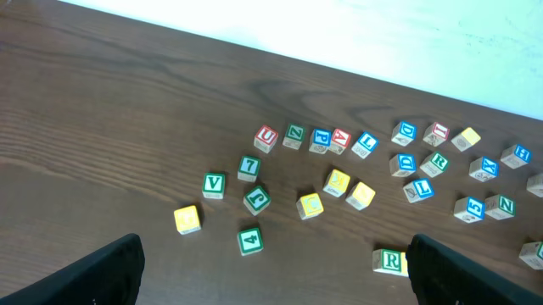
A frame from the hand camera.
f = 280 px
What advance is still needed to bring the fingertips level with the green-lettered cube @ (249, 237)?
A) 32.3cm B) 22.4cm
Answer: B
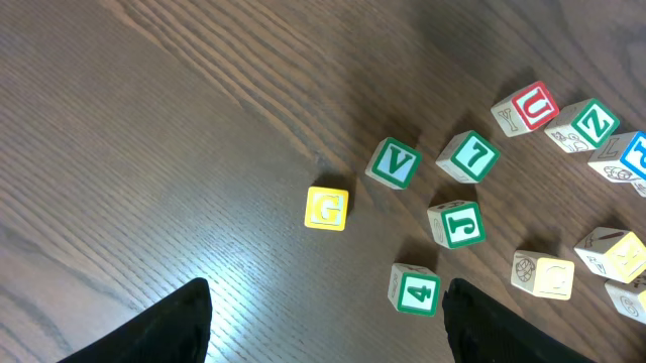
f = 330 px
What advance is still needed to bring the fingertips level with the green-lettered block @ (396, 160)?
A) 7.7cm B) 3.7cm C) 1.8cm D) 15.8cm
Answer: D
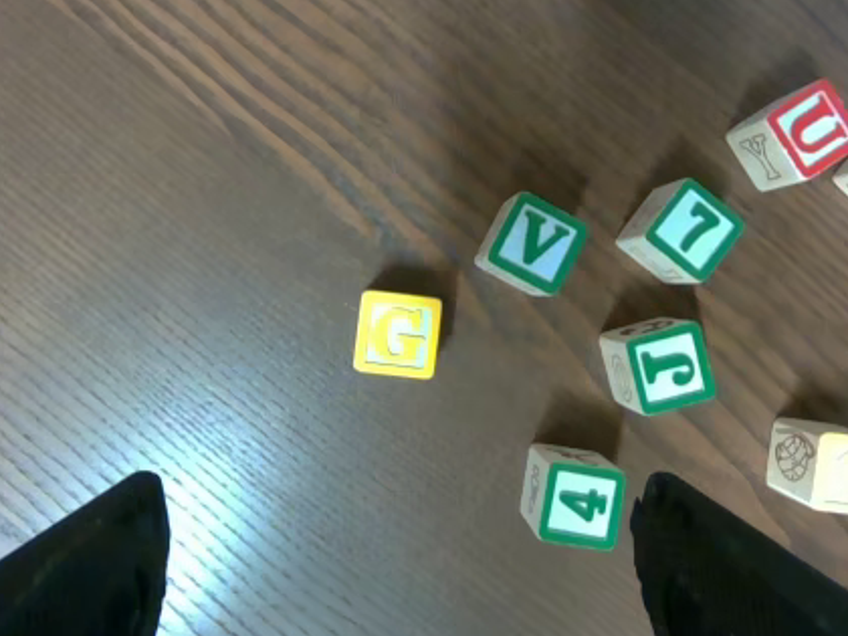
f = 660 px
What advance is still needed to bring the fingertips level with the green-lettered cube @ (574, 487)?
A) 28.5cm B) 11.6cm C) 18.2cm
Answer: B
